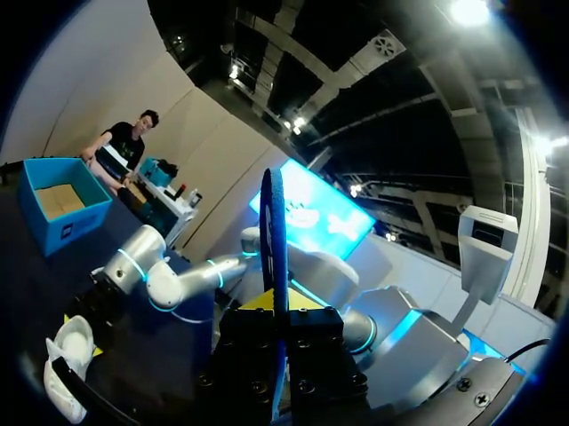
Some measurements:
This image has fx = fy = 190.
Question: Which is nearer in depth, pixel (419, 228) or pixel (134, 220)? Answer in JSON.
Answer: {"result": "pixel (134, 220)"}

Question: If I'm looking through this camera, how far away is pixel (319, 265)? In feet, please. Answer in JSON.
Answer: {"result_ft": 1.1}

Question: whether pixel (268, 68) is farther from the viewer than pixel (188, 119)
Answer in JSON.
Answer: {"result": true}

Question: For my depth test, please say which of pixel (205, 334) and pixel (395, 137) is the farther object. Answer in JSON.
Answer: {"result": "pixel (395, 137)"}

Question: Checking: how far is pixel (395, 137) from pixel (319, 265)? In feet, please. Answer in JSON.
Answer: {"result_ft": 13.6}

